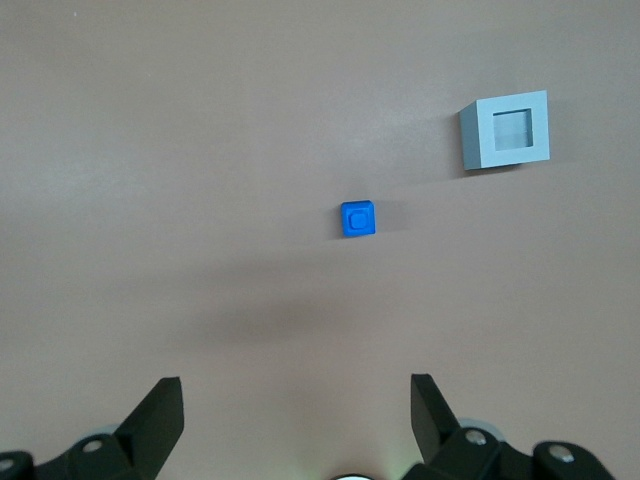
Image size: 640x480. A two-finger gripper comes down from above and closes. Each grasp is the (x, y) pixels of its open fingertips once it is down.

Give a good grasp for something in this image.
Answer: [[335, 219], [380, 216]]

